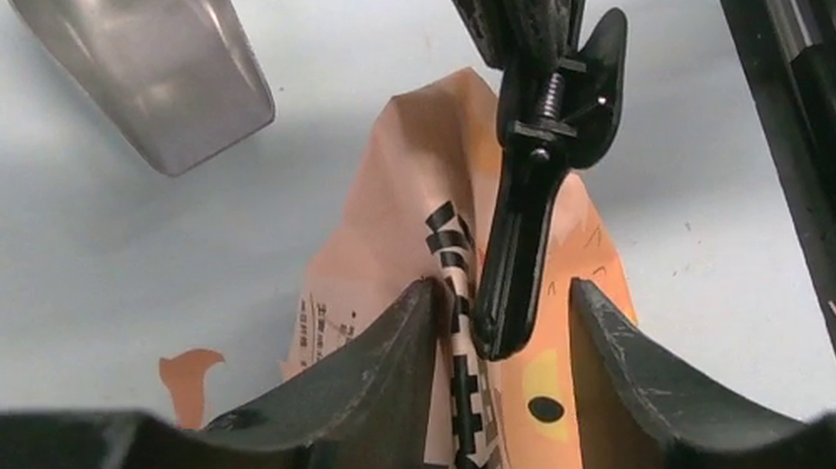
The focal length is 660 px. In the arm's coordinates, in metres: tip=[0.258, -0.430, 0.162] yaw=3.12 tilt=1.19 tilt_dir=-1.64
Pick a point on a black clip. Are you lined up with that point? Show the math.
Black clip: pixel (558, 126)
Spot straight below the gripper: (501, 283)
Gap right in the picture ≈ 0.008 m
Gap up in the picture ≈ 0.026 m
Picture right, in the arm's axes = (cos(yaw), sin(yaw)) = (cos(3.12), sin(3.12)) = (-1.000, 0.022)
Picture up, in the arm's axes = (-sin(yaw), cos(yaw)) = (-0.022, -1.000)
Move = gap right × picture right + gap up × picture up = 0.008 × (-1.000, 0.022) + 0.026 × (-0.022, -1.000) = (-0.009, -0.026) m
Target = tip + move = (0.258, -0.430) + (-0.009, -0.026) = (0.249, -0.456) m
Distance to move = √((-0.009)² + (-0.026)²) = 0.028 m
Lined up (within 0.02 m)? 0.028 ≥ 0.02, so no
